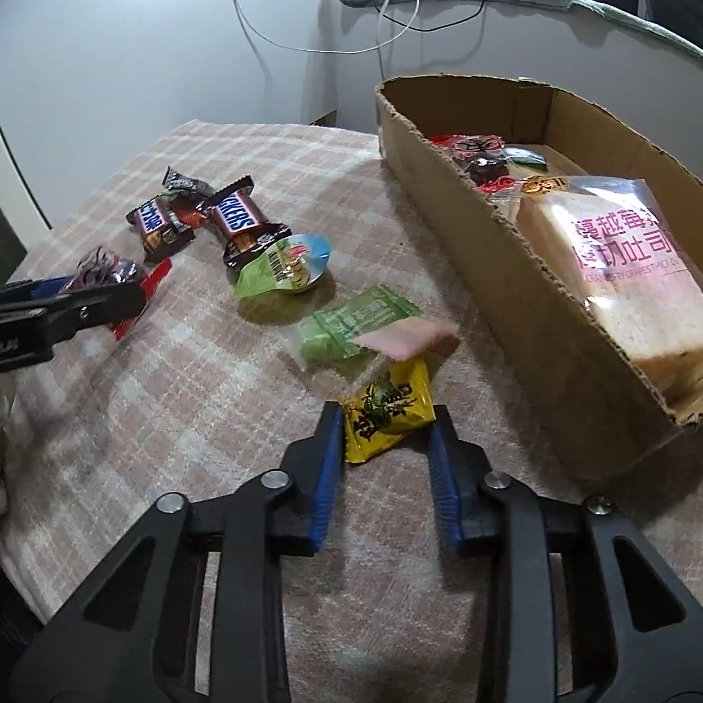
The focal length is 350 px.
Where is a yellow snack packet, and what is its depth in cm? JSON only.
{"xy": [393, 406], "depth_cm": 11.7}
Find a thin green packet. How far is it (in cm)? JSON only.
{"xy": [321, 337], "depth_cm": 13.6}
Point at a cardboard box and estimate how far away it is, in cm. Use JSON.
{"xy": [602, 416], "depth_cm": 8.0}
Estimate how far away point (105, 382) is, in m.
0.134
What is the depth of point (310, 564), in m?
0.094
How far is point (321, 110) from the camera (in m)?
0.632
